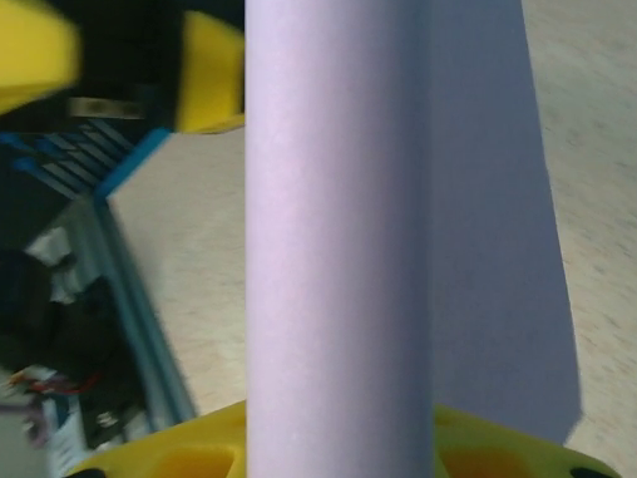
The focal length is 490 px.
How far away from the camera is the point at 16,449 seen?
520mm

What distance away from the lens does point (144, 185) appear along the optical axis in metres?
0.648

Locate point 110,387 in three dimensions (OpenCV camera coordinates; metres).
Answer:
(-0.194, 0.139, 0.462)

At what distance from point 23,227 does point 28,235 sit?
1.5 centimetres

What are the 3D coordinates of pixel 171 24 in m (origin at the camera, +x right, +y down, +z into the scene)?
(-0.069, -0.100, 0.229)

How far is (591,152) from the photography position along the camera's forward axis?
33.1 centimetres

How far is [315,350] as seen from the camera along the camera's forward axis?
4.5 centimetres

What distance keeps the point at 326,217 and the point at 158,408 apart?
17.06 inches

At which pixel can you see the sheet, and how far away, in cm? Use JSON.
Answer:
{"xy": [344, 242], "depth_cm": 4.5}

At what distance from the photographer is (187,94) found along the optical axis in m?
0.234

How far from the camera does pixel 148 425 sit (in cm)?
42.4

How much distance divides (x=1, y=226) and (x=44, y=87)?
0.688m

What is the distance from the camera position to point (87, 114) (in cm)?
22.5

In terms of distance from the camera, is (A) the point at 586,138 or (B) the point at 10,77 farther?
(A) the point at 586,138

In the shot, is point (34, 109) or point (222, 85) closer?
point (34, 109)

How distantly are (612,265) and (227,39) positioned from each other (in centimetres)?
25.0

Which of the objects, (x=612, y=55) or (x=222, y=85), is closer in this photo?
(x=222, y=85)

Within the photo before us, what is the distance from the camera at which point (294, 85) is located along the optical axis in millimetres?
47
